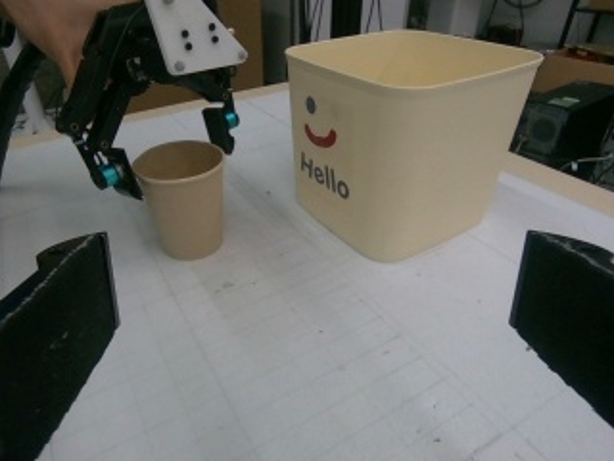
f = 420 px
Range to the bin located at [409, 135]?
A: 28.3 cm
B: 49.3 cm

A

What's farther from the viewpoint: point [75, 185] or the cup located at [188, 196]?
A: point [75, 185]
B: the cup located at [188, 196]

A

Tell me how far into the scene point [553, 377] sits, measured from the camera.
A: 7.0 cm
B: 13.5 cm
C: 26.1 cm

C

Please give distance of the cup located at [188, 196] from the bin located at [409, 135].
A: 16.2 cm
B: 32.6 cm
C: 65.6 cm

A

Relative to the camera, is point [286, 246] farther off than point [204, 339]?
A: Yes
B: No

A

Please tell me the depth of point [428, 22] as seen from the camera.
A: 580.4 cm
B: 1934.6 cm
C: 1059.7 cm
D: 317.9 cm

D

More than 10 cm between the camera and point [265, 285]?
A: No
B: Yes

B

